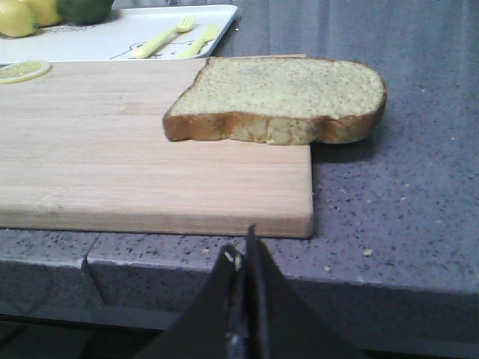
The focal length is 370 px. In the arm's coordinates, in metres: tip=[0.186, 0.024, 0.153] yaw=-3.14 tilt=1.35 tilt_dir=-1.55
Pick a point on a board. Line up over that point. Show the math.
Board: pixel (149, 164)
Going straight down, the gripper lands at: (257, 355)
Gap right in the image ≈ -0.061 m
Gap up in the image ≈ 0.113 m
Image right, in the arm's axes = (cos(yaw), sin(yaw)) = (cos(-3.14), sin(-3.14)) = (-1.000, -0.002)
Image up, in the arm's axes = (-sin(yaw), cos(yaw)) = (0.002, -1.000)
Move = gap right × image right + gap up × image up = -0.061 × (-1.000, -0.002) + 0.113 × (0.002, -1.000) = (0.061, -0.113) m
Goal = tip + move = (0.186, 0.024) + (0.061, -0.113) = (0.247, -0.089) m
Length of the move = √(0.061² + (-0.113)²) = 0.128 m
Already lined up (within 0.02 m)? 0.128 ≥ 0.02, so no
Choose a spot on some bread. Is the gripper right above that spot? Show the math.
Bread: pixel (280, 97)
Going straight down, the gripper lands at: (257, 355)
Gap right in the image ≈ 0.025 m
Gap up in the image ≈ 0.159 m
Image right, in the arm's axes = (cos(yaw), sin(yaw)) = (cos(-3.14), sin(-3.14)) = (-1.000, -0.002)
Image up, in the arm's axes = (-sin(yaw), cos(yaw)) = (0.002, -1.000)
Move = gap right × image right + gap up × image up = 0.025 × (-1.000, -0.002) + 0.159 × (0.002, -1.000) = (-0.025, -0.159) m
Goal = tip + move = (0.186, 0.024) + (-0.025, -0.159) = (0.161, -0.135) m
Length of the move = √((-0.025)² + (-0.159)²) = 0.161 m
Lined up (within 0.02 m)? 0.161 ≥ 0.02, so no
